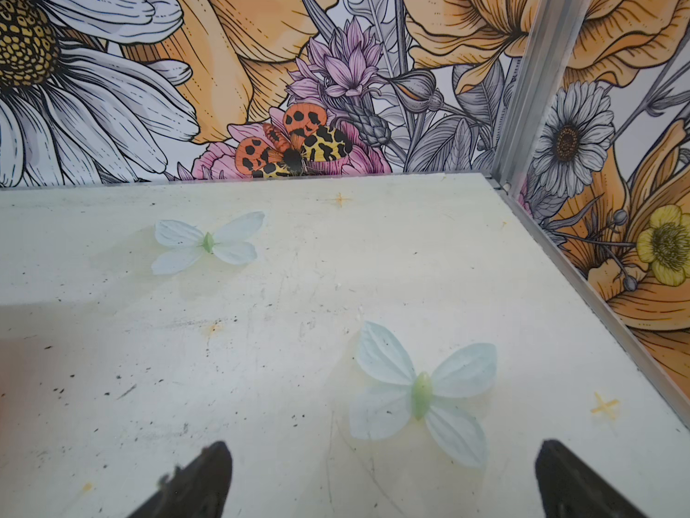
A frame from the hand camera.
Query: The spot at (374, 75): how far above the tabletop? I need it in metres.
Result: 0.095 m.
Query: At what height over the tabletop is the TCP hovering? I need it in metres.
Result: 0.093 m.
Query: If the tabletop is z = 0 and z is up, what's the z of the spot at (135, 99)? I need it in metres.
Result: 0.072 m.
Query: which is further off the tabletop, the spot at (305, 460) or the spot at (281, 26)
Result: The spot at (281, 26).
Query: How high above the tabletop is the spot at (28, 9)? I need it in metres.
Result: 0.143 m.
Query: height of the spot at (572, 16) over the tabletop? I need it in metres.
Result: 0.157 m.
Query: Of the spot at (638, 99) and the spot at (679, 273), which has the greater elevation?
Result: The spot at (638, 99).
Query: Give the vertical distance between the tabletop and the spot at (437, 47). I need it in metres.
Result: 0.122 m.
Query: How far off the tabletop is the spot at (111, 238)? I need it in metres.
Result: 0.000 m.
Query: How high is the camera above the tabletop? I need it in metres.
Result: 0.195 m.
